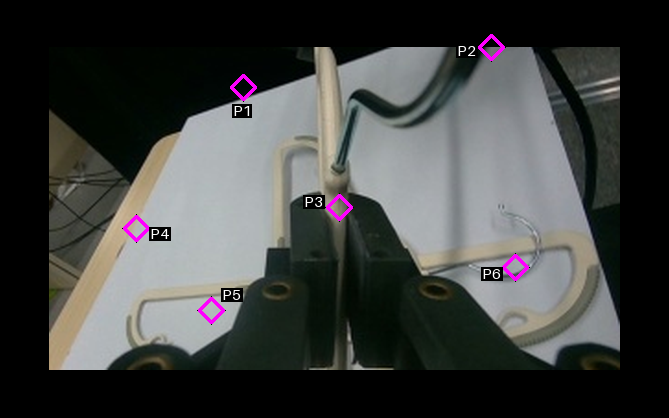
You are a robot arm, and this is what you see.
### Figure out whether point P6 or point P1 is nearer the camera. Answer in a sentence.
Depth-wise, of point P1 and point P6, the nearer is point P6.

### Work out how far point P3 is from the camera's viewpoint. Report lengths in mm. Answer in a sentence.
The distance between the camera and point P3 comes out to 104 mm.

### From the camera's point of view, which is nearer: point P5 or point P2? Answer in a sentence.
Out of point P5 and point P2, closest to the camera is point P5.

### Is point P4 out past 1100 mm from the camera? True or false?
False.

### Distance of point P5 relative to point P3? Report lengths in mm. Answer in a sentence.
The actual distance between point P3 and point P5 is close to 309 mm.

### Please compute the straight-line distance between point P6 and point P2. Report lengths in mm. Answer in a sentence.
Point P6 and point P2 are 266 mm apart.

